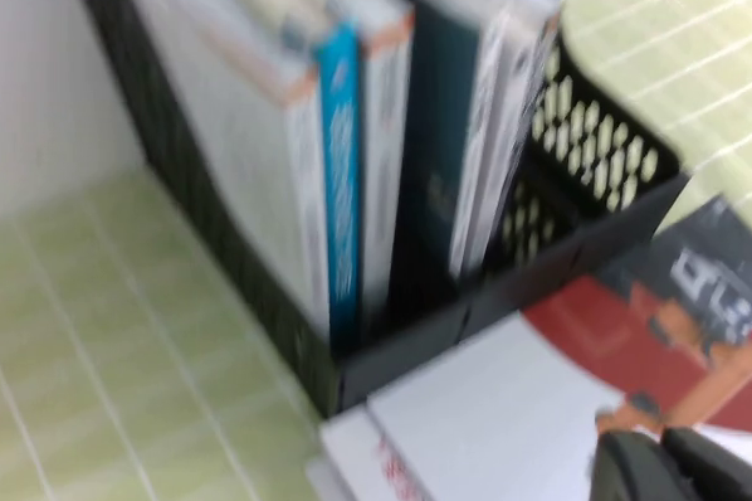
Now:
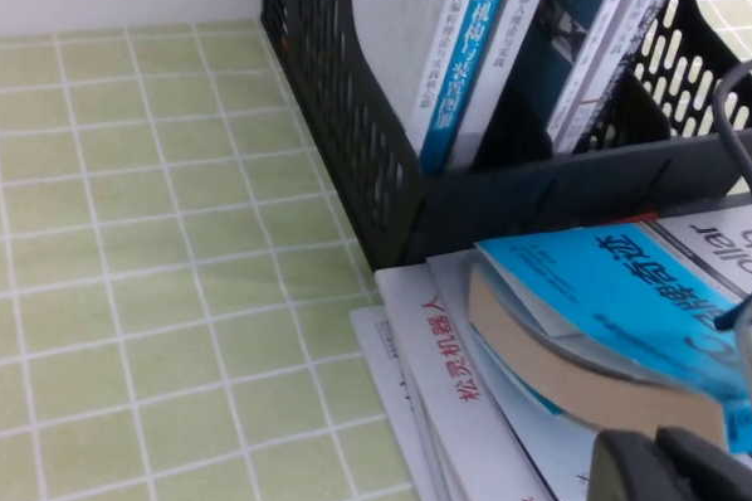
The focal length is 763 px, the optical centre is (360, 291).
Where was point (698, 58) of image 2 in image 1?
[595, 103]
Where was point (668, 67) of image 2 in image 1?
[567, 112]
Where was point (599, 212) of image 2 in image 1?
[525, 302]
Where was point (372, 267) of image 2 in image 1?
[316, 409]
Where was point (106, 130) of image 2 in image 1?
[18, 338]
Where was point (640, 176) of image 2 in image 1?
[556, 266]
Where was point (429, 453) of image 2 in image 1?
out of view
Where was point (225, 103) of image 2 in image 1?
[132, 267]
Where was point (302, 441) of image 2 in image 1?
out of view
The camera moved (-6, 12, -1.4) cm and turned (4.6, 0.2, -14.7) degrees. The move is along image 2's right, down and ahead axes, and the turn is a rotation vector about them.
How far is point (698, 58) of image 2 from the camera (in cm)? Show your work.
Match in image 1: (595, 103)
Lens distortion: small
With the camera's turn undone = (595, 103) rotated by (-4.6, -0.2, 14.7) degrees = (621, 230)
Parallax in y = 230 - 58 = 172 px
Pixels from centre = 230 - 291 = -61 px
Depth = (focal length * move down - pixels from centre * move ahead) / parallax = (763 * 12 - (-61) * (-1.4)) / 172 = (9156 - 85.4) / 172 = 9070.6 / 172 = 52.7 cm
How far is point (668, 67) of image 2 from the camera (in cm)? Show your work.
Match in image 1: (567, 112)
Lens distortion: small
With the camera's turn undone = (567, 112) rotated by (-4.6, -0.2, 14.7) degrees = (592, 232)
Parallax in y = 232 - 67 = 165 px
Pixels from centre = 232 - 291 = -59 px
Depth = (focal length * move down - pixels from centre * move ahead) / parallax = (763 * 12 - (-59) * (-1.4)) / 165 = (9156 - 82.6) / 165 = 9073.4 / 165 = 55.0 cm
